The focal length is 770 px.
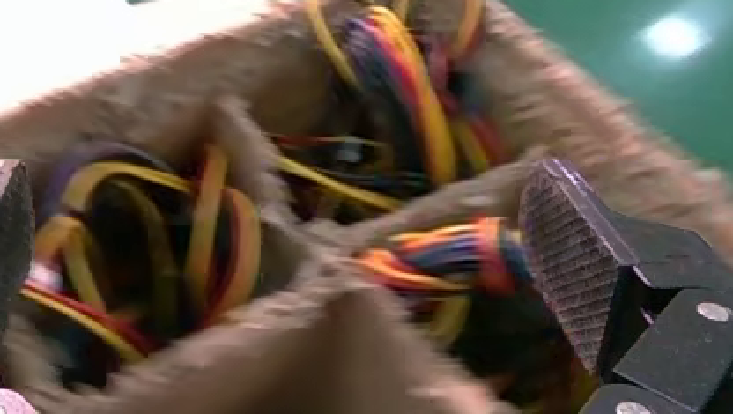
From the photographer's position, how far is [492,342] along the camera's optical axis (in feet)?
0.86

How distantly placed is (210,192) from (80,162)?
0.05m

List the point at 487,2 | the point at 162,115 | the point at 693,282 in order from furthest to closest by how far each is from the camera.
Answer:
the point at 487,2 → the point at 162,115 → the point at 693,282

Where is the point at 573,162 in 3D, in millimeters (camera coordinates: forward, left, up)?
(276, -68, 16)

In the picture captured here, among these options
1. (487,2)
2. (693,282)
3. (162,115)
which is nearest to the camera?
(693,282)

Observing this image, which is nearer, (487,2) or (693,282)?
(693,282)

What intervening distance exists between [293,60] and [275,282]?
77 millimetres

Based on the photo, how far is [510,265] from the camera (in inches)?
8.62

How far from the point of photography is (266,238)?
242 millimetres

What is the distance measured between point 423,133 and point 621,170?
0.216 feet

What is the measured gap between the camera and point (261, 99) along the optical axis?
0.856 ft

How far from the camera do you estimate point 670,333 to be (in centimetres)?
10.5

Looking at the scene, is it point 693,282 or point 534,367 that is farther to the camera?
point 534,367

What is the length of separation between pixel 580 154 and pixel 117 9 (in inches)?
17.45

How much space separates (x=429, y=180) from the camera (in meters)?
0.27

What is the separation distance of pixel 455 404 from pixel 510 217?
0.07 m

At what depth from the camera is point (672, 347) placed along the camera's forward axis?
102 millimetres

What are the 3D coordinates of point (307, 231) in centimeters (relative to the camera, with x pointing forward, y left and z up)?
(24.1, 1.9, -0.7)

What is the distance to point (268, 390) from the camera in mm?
250

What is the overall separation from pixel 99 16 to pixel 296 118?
0.38 m

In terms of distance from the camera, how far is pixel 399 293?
23.0 cm

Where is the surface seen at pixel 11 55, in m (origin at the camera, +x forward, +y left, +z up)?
(0.541, 0.269, 0.114)
